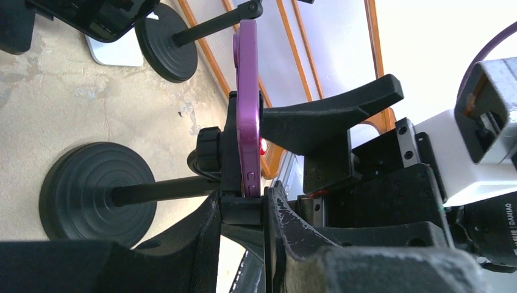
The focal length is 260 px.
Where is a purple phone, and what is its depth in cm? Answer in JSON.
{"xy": [244, 38], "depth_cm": 11.8}
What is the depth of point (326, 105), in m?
0.192
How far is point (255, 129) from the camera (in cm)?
10.5
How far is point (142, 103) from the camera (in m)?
0.323
